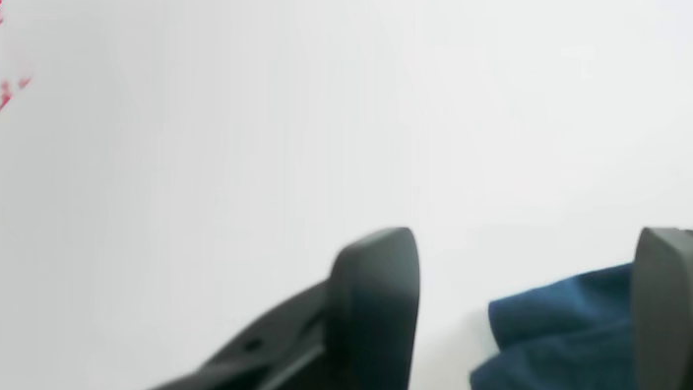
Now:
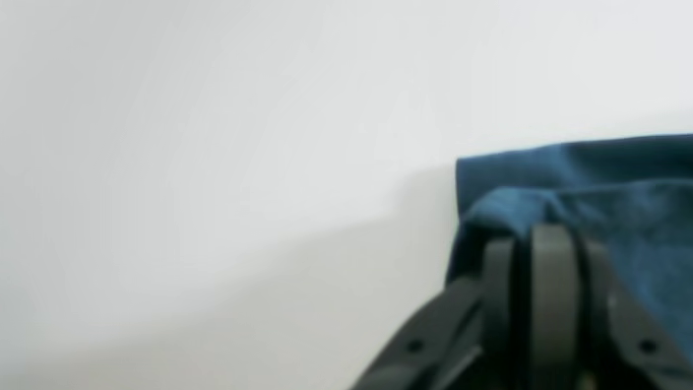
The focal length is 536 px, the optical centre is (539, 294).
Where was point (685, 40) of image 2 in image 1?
[492, 34]
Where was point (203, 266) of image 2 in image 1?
[199, 309]
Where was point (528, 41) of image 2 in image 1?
[380, 71]
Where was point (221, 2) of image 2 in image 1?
[177, 107]
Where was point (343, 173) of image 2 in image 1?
[277, 210]
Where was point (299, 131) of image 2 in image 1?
[242, 186]
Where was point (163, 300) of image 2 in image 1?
[178, 343]
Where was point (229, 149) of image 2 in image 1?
[200, 213]
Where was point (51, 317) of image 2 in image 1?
[109, 375]
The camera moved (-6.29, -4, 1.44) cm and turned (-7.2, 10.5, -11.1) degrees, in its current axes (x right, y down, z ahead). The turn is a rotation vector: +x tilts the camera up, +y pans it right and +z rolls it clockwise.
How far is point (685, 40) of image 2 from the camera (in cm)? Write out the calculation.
In image 1: (492, 34)
Lens distortion: small
With the camera's turn undone = (492, 34) rotated by (7.2, -10.5, 11.1) degrees = (447, -78)
Parallax in x = 447 − 685 = -238 px
Pixels from centre = 447 − 539 = -92 px
Depth = (focal length × move right − pixels from centre × move ahead) ÷ parallax = (536 × (-6.29) − (-92) × 1.44) ÷ (-238) = (-3371.44 − (-132.48)) ÷ (-238) = -3238.96 ÷ (-238) = 13.6 cm
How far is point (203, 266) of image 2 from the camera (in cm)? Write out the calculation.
In image 1: (199, 309)
Lens distortion: small
With the camera's turn undone = (199, 309) rotated by (7.2, -10.5, 11.1) degrees = (47, 151)
Parallax in x = 47 − 203 = -156 px
Pixels from centre = 47 − 539 = -492 px
Depth = (focal length × move right − pixels from centre × move ahead) ÷ parallax = (536 × (-6.29) − (-492) × 1.44) ÷ (-156) = (-3371.44 − (-708.48)) ÷ (-156) = -2662.96 ÷ (-156) = 17.1 cm
